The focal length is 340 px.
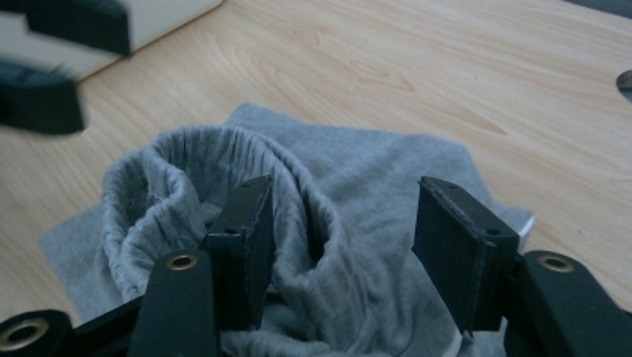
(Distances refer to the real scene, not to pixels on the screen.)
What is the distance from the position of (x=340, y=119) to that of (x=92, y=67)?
0.734 feet

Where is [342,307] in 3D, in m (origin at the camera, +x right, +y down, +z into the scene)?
(0.010, 0.049, 0.128)

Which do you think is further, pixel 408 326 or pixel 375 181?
pixel 375 181

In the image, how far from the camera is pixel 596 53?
26.8cm

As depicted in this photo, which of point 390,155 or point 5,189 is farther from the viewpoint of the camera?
point 5,189

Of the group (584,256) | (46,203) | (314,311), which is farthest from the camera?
(46,203)

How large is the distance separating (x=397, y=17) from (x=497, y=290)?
0.30m

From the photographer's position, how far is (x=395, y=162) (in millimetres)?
180

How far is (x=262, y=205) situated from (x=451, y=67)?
242mm

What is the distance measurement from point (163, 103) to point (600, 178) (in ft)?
1.01

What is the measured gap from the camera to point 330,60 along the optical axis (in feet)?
0.94

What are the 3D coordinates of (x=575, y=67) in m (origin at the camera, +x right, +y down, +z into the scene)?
(0.201, -0.086, 0.261)

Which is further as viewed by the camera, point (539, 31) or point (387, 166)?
point (539, 31)

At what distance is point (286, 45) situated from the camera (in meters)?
0.30

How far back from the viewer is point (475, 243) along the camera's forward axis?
2.84 inches

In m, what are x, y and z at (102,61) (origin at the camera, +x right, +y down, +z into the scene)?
(-0.187, -0.103, 0.295)

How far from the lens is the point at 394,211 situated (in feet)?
0.56

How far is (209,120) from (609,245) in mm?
261

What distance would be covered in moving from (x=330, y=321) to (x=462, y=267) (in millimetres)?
63

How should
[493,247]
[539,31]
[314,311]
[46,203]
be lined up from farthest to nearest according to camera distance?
1. [539,31]
2. [46,203]
3. [314,311]
4. [493,247]

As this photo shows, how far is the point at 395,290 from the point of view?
5.83 inches

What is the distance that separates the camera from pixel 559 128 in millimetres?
228

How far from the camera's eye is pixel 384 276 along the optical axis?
153 mm
